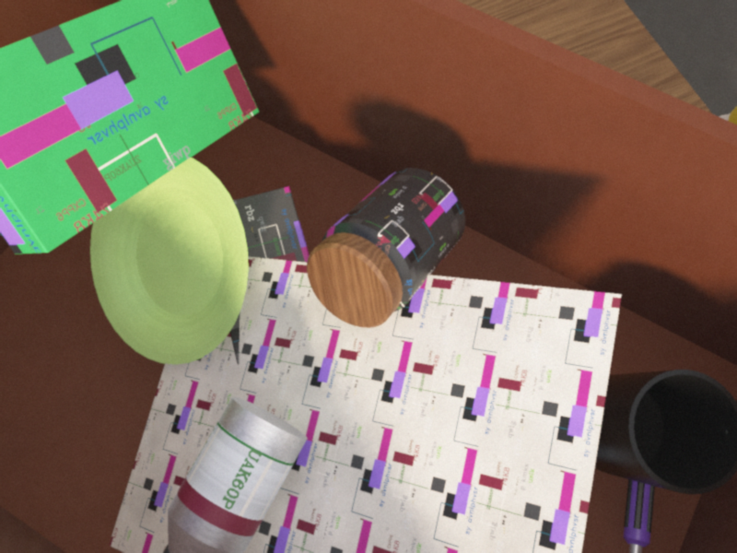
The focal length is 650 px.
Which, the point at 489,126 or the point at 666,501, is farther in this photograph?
the point at 666,501

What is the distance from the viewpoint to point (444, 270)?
54.1 cm

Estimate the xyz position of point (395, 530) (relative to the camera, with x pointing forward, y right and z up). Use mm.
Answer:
(346, 15, -136)

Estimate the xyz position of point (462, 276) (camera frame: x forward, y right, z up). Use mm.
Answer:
(539, 79, 0)

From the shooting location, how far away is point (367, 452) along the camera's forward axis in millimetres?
368

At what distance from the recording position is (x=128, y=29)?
14.70 inches

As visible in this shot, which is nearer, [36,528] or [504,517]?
[504,517]

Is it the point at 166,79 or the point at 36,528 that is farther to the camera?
the point at 36,528

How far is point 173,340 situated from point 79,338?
112mm

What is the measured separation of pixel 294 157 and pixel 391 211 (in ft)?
0.781

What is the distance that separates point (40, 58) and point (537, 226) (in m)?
0.348

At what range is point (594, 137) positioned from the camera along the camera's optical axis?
38.3 cm

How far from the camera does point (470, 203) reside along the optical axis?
0.521 meters

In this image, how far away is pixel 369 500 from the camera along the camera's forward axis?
0.358 metres

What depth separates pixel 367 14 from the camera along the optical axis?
0.398 metres

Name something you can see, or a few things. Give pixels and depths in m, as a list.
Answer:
- screwdriver (638, 515): 0.453 m
- plate (172, 265): 0.462 m
- jar (386, 247): 0.354 m

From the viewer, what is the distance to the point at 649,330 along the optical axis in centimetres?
52.2

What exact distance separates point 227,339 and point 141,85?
0.562 feet
